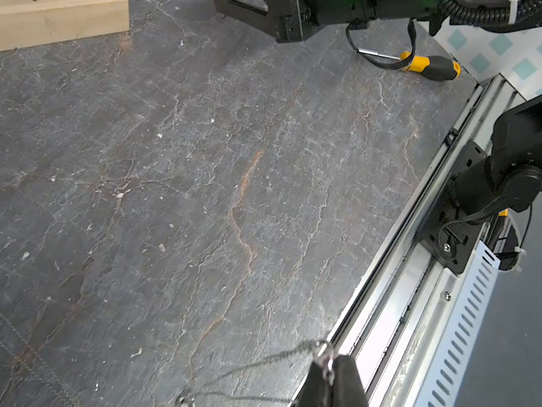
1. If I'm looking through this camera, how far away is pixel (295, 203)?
Approx. 360 mm
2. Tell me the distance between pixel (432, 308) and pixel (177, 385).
Approx. 257 mm
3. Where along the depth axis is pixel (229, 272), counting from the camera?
Approx. 317 mm
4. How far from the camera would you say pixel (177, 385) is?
Approx. 278 mm
